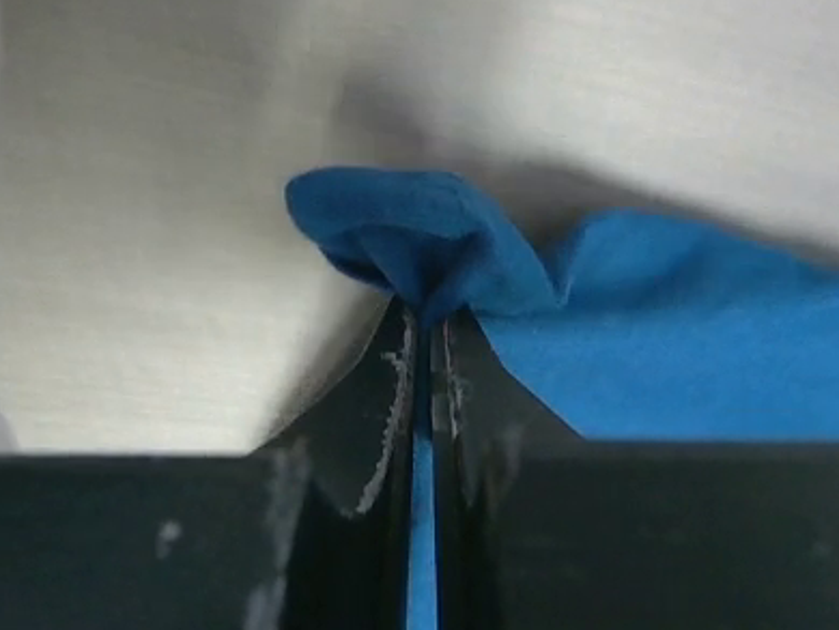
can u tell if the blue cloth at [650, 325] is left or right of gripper right
